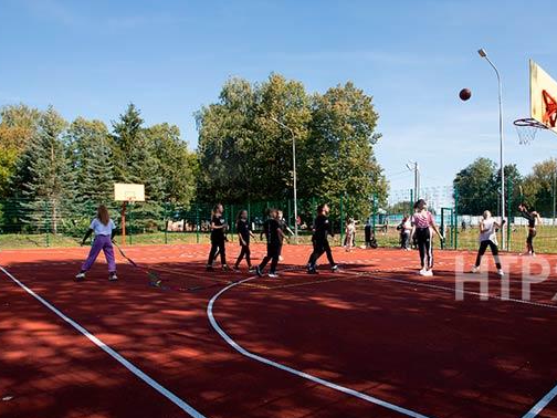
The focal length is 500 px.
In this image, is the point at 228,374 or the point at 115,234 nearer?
the point at 228,374

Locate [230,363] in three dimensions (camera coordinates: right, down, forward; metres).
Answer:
(-0.52, 1.70, 5.59)

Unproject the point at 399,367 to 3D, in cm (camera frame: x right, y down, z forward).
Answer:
(129, 169, 522)

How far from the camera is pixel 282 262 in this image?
18227mm

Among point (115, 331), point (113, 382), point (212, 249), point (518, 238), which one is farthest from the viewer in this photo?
point (518, 238)

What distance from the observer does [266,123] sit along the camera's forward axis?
5130 cm

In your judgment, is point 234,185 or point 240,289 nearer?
point 240,289

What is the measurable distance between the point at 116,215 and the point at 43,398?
36411mm

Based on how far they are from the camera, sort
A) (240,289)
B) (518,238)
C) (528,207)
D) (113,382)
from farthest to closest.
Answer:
(518,238) > (528,207) > (240,289) > (113,382)

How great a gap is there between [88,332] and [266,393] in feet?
12.0

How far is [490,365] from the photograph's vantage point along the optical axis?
5.15 m

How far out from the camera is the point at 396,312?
26.6 feet

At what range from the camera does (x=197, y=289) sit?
11247mm

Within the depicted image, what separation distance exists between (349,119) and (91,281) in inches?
1553

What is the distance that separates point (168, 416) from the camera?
13.8 ft

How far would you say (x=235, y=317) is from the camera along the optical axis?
26.2ft

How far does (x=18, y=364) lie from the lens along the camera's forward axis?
19.3 ft

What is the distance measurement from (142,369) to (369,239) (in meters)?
22.1

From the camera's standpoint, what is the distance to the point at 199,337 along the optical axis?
6739mm

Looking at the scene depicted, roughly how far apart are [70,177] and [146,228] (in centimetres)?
1063

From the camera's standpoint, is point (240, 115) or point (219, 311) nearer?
point (219, 311)

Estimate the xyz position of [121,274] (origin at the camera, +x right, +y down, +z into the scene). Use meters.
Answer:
(-4.35, 1.83, 14.47)

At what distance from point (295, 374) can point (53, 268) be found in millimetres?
14126
